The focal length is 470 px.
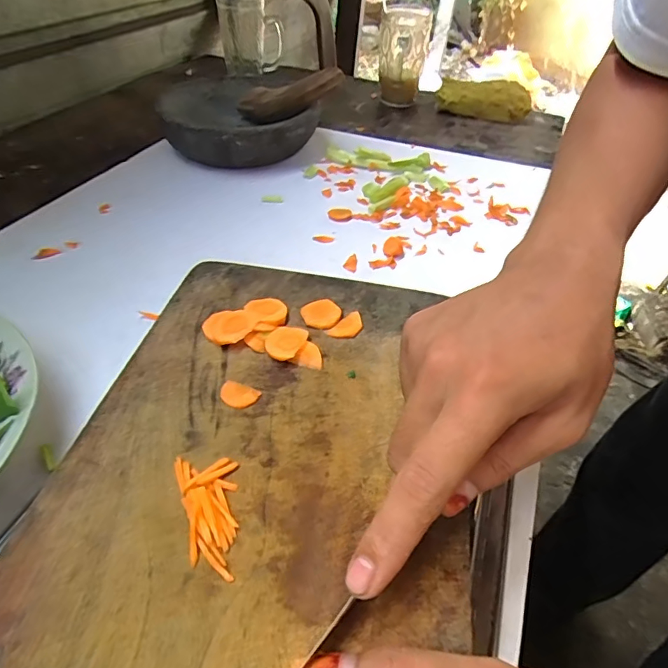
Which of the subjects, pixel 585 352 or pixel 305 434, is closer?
pixel 585 352

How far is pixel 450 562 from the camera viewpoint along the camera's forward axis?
0.199 metres

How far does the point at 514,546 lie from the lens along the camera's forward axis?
25.8 cm

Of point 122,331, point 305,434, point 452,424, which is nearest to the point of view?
point 452,424

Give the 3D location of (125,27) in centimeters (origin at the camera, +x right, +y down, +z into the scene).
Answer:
(-36.4, -53.5, 81.6)

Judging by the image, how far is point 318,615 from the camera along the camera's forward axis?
184 millimetres

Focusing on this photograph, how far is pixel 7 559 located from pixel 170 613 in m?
0.074

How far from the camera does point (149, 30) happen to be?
0.868 m

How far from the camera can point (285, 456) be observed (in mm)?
233

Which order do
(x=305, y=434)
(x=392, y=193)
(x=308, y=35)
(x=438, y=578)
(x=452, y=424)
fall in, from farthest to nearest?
(x=308, y=35) → (x=392, y=193) → (x=305, y=434) → (x=438, y=578) → (x=452, y=424)

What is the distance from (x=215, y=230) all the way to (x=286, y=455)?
309 millimetres

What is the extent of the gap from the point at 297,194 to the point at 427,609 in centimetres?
45.9

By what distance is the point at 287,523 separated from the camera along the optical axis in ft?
0.686

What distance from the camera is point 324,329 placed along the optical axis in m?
0.297

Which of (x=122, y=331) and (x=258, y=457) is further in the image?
(x=122, y=331)

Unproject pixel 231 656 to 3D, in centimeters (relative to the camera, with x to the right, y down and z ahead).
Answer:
(-3.8, 12.0, 17.3)

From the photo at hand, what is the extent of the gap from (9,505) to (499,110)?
80.0 cm

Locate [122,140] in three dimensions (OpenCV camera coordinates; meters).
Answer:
(-0.301, -0.275, 0.664)

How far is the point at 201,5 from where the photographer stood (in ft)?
3.318

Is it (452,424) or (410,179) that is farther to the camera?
(410,179)

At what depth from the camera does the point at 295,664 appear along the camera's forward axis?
0.564ft

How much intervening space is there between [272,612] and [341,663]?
0.115ft

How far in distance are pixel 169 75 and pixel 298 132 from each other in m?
0.487
